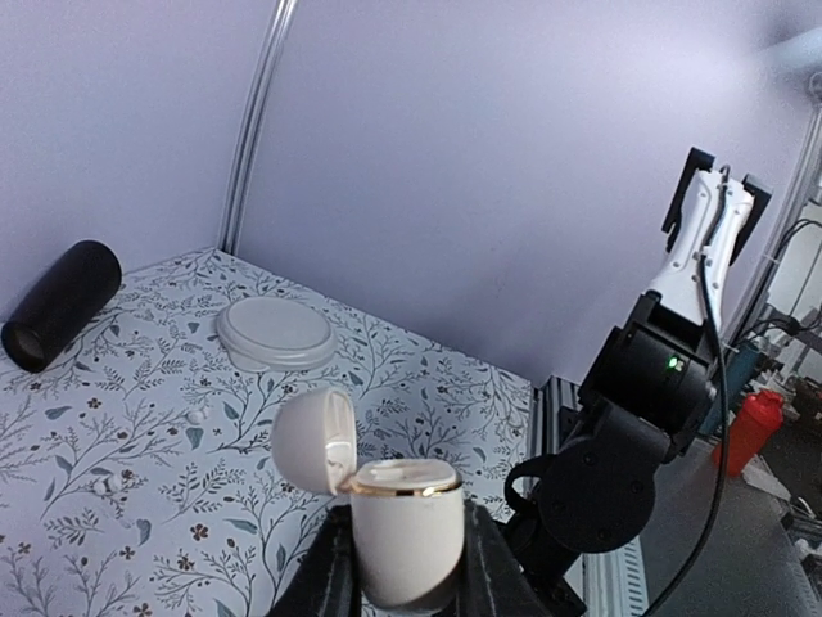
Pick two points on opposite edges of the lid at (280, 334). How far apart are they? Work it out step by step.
Physical span ≈ 17.0 cm
Edges: (218, 334), (334, 334)
Span in the image = 334 - 218 = 116 px
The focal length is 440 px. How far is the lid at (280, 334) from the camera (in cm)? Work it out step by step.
Distance from the camera = focal length × physical span / span in the image = 440 × 17.0 / 116 = 64.5 cm
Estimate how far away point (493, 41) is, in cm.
65.5
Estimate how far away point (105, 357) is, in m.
0.459
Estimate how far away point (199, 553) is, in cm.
29.5
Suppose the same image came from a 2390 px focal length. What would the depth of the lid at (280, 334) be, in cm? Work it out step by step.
Distance from the camera = focal length × physical span / span in the image = 2390 × 17.0 / 116 = 350.3 cm
